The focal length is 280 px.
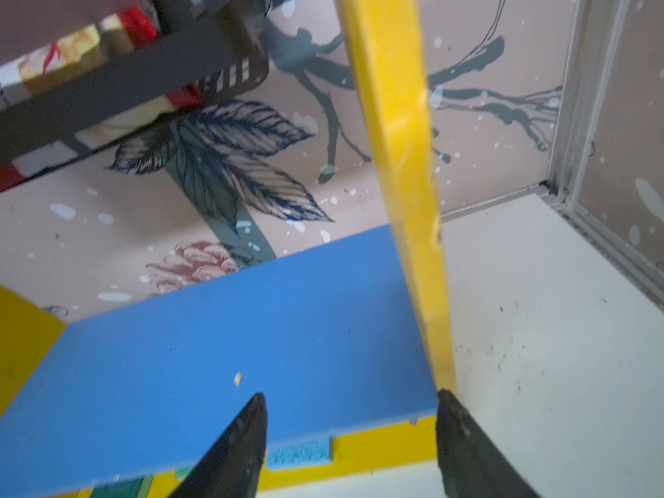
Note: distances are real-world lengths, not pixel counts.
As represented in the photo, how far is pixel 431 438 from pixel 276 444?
0.17 meters

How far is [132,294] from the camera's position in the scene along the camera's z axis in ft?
2.10

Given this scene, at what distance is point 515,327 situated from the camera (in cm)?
34.6

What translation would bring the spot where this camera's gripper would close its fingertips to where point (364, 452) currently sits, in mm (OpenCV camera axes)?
(30, 159, 213)

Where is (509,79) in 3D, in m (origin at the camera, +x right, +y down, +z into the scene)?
(0.271, -0.241, 0.405)

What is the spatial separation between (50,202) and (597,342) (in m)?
0.82

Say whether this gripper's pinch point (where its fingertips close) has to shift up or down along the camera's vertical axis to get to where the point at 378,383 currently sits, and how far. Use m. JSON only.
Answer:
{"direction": "down", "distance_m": 0.050}

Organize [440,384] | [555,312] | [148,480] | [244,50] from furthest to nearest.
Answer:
[148,480], [555,312], [244,50], [440,384]

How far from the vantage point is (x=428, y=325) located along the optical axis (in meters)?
0.13

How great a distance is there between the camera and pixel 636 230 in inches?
15.15

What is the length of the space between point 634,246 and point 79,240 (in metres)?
0.94

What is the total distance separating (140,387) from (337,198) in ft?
1.24

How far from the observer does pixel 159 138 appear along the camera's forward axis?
1.479 feet

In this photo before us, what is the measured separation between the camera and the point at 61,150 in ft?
0.96

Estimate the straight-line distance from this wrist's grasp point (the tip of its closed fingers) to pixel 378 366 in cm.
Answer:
14.3

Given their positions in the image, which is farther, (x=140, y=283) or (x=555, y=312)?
(x=140, y=283)

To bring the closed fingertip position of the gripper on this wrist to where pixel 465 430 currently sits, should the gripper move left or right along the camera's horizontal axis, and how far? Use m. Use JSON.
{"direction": "right", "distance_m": 0.028}

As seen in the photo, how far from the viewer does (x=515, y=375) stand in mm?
312

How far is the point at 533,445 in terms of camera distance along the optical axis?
10.57 inches

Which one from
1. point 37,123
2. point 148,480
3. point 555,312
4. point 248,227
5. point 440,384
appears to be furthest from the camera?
point 248,227

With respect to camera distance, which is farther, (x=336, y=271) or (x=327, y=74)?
(x=327, y=74)

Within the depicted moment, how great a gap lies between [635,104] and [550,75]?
11.5 centimetres

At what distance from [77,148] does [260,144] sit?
0.746 feet

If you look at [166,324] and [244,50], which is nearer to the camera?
[244,50]

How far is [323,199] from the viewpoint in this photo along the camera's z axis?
52.8cm

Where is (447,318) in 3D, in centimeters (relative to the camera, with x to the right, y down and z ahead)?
(5.3, 2.9, 12.4)

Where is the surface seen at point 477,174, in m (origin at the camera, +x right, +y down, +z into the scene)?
(0.272, -0.129, 0.501)
